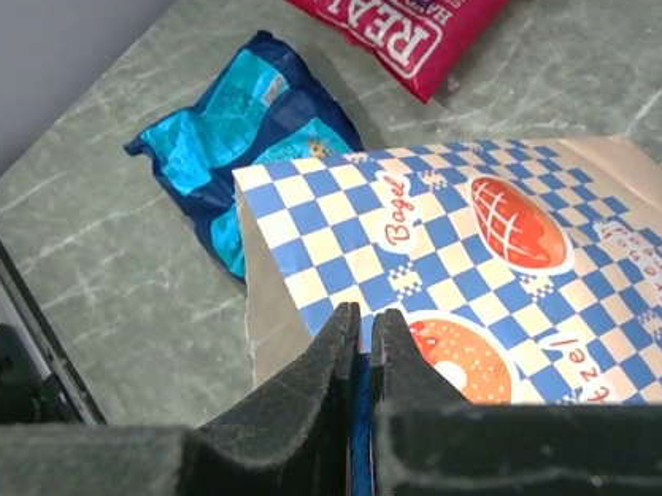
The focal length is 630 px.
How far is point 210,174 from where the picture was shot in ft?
1.829

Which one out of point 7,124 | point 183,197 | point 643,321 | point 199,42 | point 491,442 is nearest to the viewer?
point 491,442

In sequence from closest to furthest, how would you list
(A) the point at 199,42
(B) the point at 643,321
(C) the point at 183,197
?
(B) the point at 643,321 → (C) the point at 183,197 → (A) the point at 199,42

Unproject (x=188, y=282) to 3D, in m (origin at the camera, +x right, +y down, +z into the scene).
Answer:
(-0.130, 0.031, 0.591)

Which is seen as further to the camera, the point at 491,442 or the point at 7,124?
the point at 7,124

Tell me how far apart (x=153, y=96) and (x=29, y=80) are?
14.3cm

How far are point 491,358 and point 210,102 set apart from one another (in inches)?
17.75

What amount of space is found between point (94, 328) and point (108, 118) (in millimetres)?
227

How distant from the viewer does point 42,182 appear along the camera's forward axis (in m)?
0.701

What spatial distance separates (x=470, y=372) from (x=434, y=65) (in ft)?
1.212

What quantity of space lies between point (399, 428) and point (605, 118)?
0.510 meters

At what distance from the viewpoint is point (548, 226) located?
10.11 inches

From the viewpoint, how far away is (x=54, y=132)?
715 mm

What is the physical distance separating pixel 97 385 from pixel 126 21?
0.400 meters

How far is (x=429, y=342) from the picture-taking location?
20.5 centimetres

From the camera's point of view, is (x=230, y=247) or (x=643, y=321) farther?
(x=230, y=247)

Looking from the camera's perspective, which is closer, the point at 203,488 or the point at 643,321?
the point at 203,488

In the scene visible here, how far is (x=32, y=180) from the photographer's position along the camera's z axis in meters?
0.707

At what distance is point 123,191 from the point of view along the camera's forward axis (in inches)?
25.69

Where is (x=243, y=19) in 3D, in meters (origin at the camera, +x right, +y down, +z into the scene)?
(-0.090, -0.237, 0.658)

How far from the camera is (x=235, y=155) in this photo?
561 mm

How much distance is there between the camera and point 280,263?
0.211 metres

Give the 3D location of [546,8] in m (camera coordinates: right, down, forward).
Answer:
(0.190, -0.211, 0.529)
